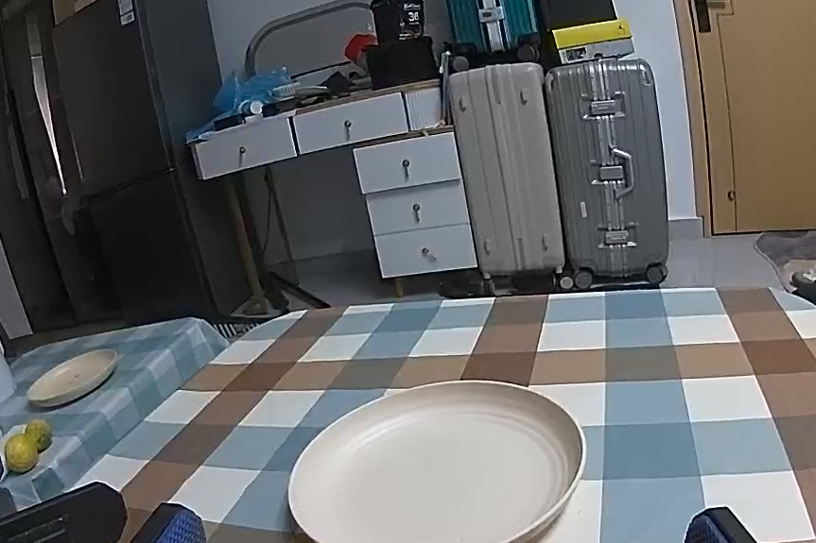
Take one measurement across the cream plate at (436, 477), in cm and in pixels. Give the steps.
Actual size ≈ 19.5 cm
Edges: (291, 507), (584, 448)
Size in the image = √((584 - 291)² + (507 - 448)²) = 299 px
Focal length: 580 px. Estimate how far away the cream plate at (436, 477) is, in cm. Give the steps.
Depth = focal length · actual size / size in the image = 580 · 19.5 / 299 = 37.8 cm
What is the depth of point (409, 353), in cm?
59.7
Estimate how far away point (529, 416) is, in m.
0.42
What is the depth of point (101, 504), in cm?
14.3
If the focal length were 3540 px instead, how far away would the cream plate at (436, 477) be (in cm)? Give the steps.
Depth = focal length · actual size / size in the image = 3540 · 19.5 / 299 = 230.9 cm
